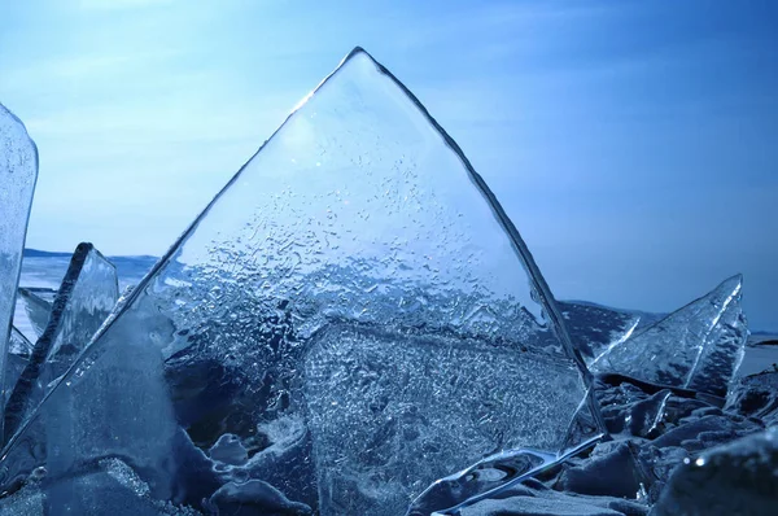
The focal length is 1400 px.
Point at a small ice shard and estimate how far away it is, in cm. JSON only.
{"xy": [687, 345], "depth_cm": 353.7}
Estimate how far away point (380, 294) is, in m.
2.472
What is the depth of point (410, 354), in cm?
242.3
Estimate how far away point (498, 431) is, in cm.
239.1
